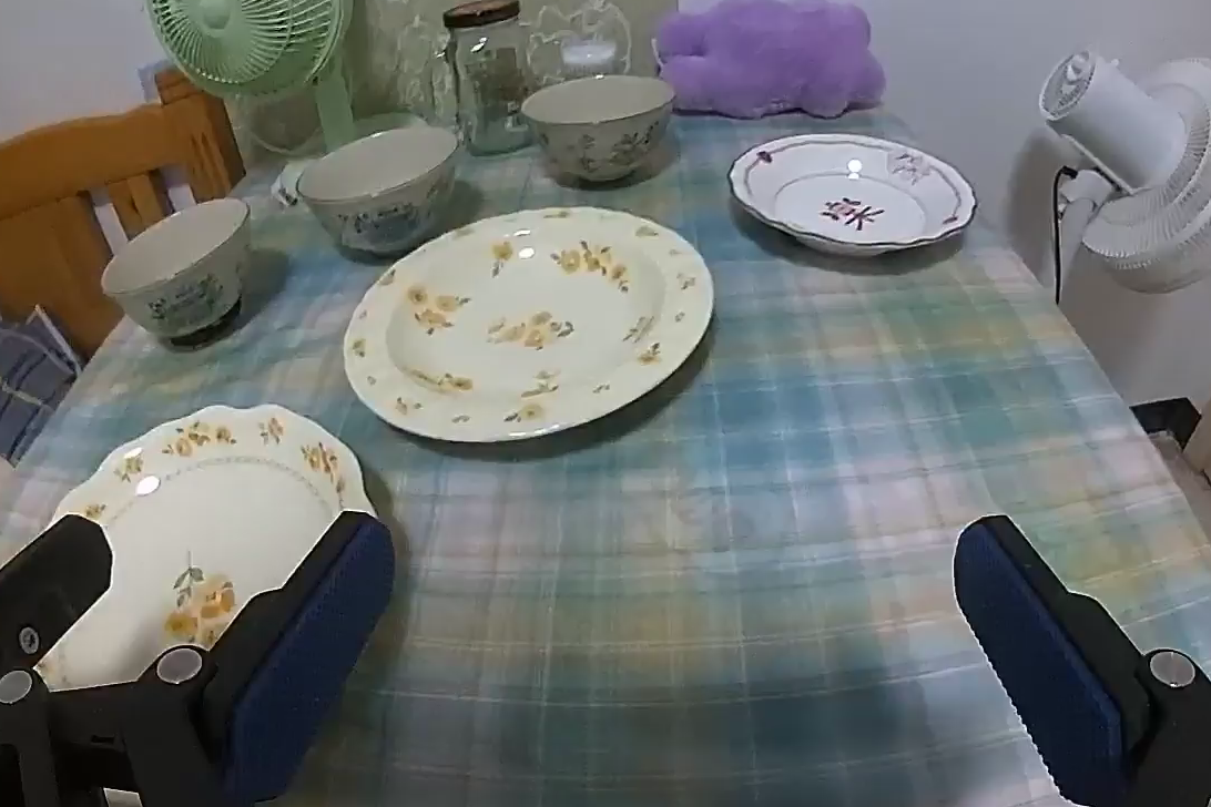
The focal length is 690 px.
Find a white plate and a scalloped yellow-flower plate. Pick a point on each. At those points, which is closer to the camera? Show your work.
White plate: pixel (525, 324), depth: about 39.3 cm
Scalloped yellow-flower plate: pixel (217, 499), depth: about 28.1 cm
Depths: 28.1 < 39.3
Answer: scalloped yellow-flower plate
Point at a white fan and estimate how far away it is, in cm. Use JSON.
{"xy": [1178, 144], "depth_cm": 55.6}
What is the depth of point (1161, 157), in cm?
56.6
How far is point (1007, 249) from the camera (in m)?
0.44
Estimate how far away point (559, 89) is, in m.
0.56
